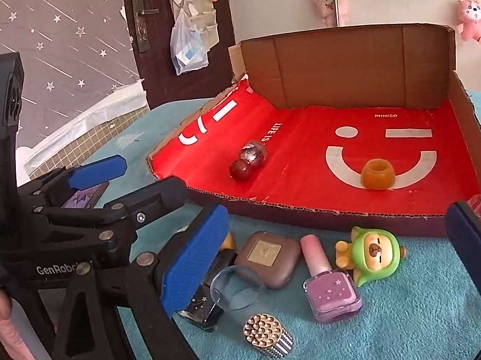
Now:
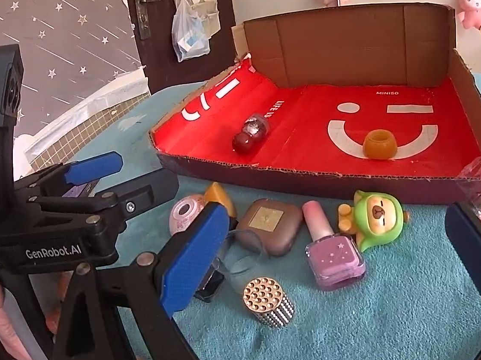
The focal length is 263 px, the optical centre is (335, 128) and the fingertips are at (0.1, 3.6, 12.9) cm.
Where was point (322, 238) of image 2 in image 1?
[320, 274]
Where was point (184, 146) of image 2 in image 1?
[181, 173]
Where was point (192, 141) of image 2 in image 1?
[189, 167]
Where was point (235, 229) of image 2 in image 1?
[234, 264]
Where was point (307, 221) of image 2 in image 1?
[305, 256]
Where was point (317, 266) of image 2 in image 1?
[315, 301]
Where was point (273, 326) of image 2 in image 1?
[274, 357]
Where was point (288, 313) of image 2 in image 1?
[287, 345]
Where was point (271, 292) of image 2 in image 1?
[271, 328]
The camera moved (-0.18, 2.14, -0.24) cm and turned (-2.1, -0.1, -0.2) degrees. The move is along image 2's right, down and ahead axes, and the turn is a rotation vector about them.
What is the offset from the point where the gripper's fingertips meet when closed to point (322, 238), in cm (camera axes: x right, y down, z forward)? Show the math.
Match in image 1: (320, 274)
Lens distortion: too large to triangulate
Depth by eye ≈ 17.7 cm
Right of the camera ≈ -1.0 cm
Down from the camera ≈ 7.9 cm
From the fingertips = (right, down, depth) − fingertips = (-1.0, 7.9, 17.7) − (0.1, 3.6, 12.9) = (-1.1, 4.3, 4.8) cm
Between the fingers? no
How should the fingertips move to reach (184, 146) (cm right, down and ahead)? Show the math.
Match in image 1: (181, 173)
Lens distortion: too large to triangulate
Depth by eye ≈ 29.9 cm
Right of the camera ≈ -19.6 cm
Down from the camera ≈ 2.4 cm
From the fingertips = (right, down, depth) − fingertips = (-19.6, 2.4, 29.9) − (0.1, 3.6, 12.9) = (-19.7, -1.2, 17.0) cm
Between the fingers? no
